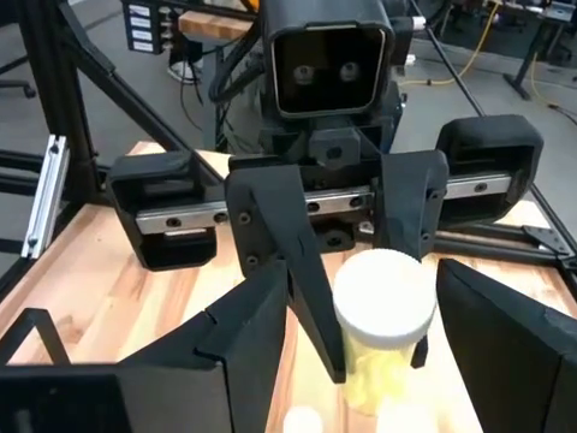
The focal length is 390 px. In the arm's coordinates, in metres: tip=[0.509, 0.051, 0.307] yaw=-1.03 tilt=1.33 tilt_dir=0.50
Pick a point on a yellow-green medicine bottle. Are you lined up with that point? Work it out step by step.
Yellow-green medicine bottle: at (382, 282)
Going straight down, the gripper lands at: (370, 279)
Gap right in the image ≈ 0.001 m
Gap up in the image ≈ -0.009 m
Image right, in the arm's axes = (cos(yaw), sin(yaw)) = (cos(-1.03), sin(-1.03)) = (0.515, -0.857)
Image up, in the arm's axes = (-sin(yaw), cos(yaw)) = (0.857, 0.515)
Move = gap right · image right + gap up · image up = 0.001 · (0.515, -0.857) + (-0.009) · (0.857, 0.515) = (-0.007, -0.005) m
New position = tip + move = (0.509, 0.051) + (-0.007, -0.005) = (0.502, 0.046) m
Distance to move = √((-0.007)² + (-0.005)²) = 0.009 m
Lined up (within 0.02 m)? 0.009 < 0.02, so yes
